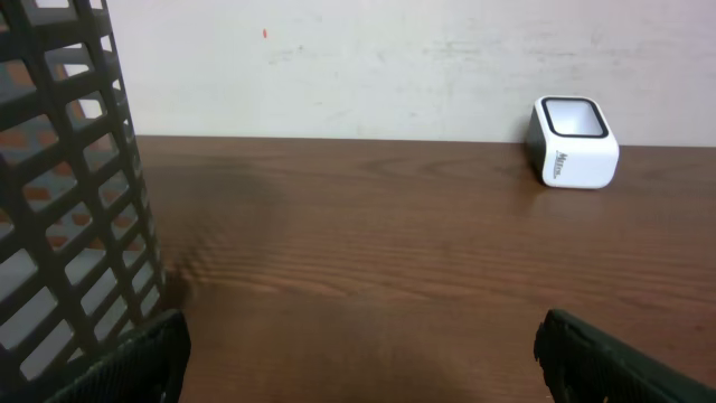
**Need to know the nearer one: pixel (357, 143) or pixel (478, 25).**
Pixel (478, 25).

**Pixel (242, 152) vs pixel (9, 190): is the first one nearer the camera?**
Nope.

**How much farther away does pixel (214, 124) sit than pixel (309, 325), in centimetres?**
34.4 cm.

